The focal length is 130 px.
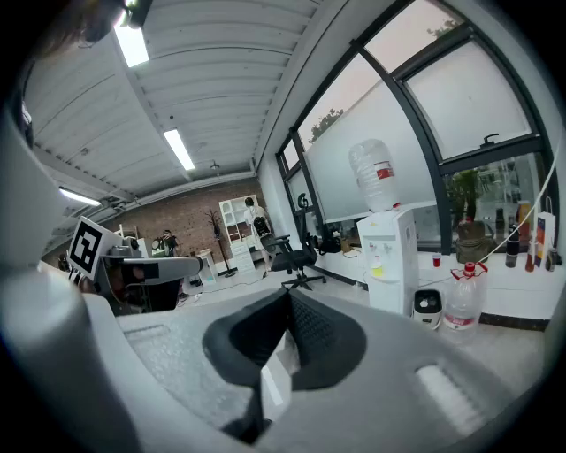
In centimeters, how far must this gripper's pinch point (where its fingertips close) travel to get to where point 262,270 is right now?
311.1

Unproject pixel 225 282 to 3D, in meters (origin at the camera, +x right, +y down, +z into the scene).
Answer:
(-1.367, 1.339, 2.743)

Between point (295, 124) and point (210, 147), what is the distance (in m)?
1.796

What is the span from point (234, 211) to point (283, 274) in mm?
2093

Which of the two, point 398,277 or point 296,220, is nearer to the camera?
point 398,277

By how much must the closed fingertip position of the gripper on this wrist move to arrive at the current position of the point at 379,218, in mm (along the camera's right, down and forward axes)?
(581, -88, 606)

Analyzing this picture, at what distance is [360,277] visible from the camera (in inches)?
51.60

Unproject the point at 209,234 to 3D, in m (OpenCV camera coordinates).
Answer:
(-2.036, 0.274, 3.288)

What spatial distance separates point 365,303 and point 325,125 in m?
2.232

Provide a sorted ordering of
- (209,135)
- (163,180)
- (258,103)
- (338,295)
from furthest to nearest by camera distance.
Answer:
(163,180), (209,135), (258,103), (338,295)

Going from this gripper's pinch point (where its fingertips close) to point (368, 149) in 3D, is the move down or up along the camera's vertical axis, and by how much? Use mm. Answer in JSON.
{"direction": "up", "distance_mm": 506}

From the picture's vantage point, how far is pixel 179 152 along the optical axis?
1.715 m

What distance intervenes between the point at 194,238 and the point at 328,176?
3527 mm

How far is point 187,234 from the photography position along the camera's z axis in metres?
3.142

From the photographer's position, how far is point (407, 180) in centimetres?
92.0

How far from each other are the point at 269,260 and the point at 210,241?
172.8 centimetres

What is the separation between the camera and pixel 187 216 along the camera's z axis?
3174mm

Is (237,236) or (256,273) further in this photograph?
(237,236)

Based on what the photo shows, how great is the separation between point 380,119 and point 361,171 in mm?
791

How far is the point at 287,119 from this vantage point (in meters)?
1.960

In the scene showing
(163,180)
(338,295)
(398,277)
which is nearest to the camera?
(398,277)

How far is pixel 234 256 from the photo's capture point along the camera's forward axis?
9.787 ft

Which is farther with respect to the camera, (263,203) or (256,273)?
(263,203)

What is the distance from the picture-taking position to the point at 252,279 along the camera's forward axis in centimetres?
260.9

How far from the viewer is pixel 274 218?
3451 millimetres

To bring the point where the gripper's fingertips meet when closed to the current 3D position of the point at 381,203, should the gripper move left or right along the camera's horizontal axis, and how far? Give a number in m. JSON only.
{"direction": "right", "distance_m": 0.611}

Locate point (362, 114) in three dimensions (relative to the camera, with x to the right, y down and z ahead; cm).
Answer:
(80.8, -115.0, 105.6)
